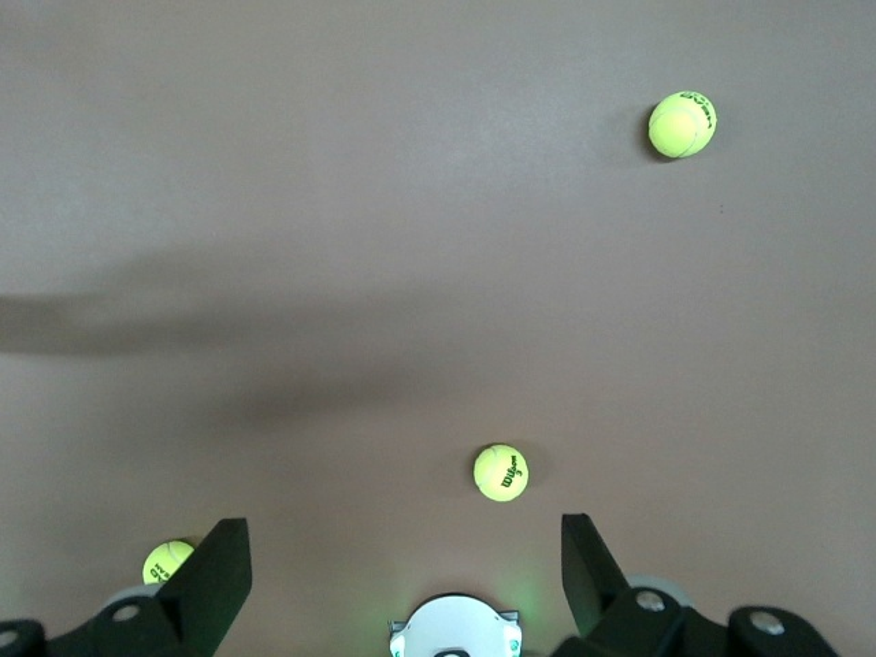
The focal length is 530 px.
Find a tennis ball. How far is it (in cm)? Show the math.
Position in the image: (682, 123)
Edges: (660, 102), (704, 146)
Span in the image = √((704 − 660)² + (146 − 102)²) = 62 px
True span ≈ 6.5 cm
Depth = focal length × true span ÷ span in the image = 530 × 6.5 ÷ 62 = 55.6 cm
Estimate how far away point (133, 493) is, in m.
0.72
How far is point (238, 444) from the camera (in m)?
0.70
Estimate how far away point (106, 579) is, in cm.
75.6
